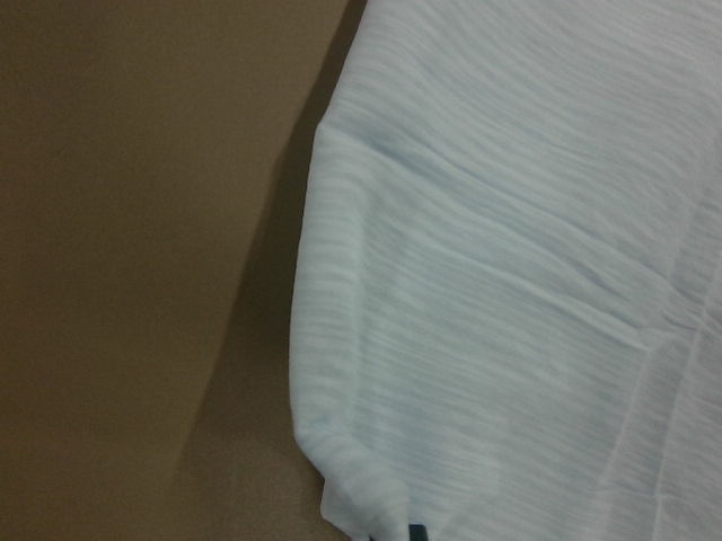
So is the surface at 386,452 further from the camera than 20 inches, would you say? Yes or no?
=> no
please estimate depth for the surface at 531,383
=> Approximately 211 millimetres.
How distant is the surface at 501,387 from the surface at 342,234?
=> About 88 millimetres.
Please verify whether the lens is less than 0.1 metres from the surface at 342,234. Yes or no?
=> no
